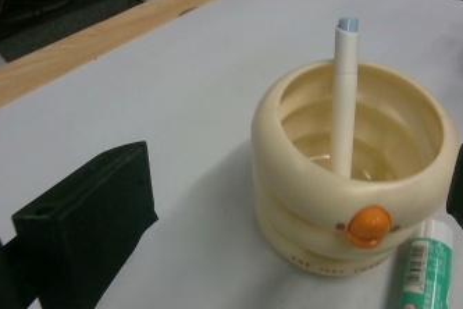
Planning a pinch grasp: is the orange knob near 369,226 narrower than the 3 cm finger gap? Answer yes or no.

Yes.

